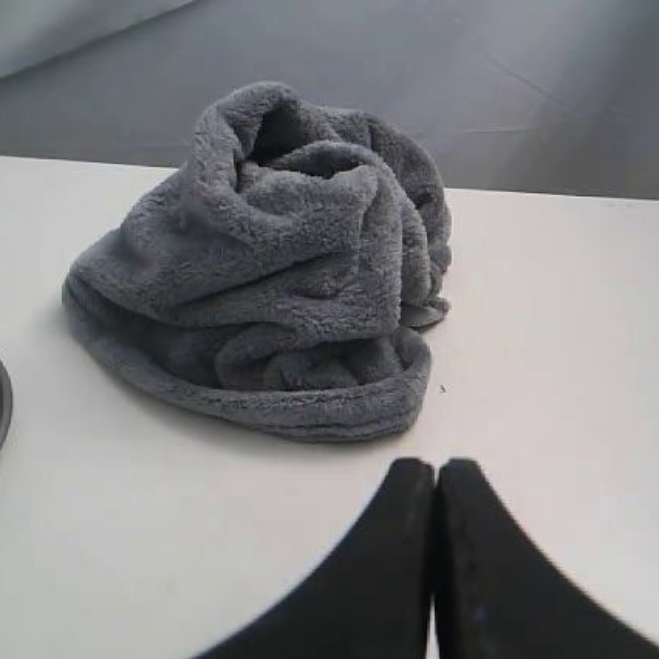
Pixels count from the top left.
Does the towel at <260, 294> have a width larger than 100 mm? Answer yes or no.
Yes.
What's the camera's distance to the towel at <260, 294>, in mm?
~381 mm.
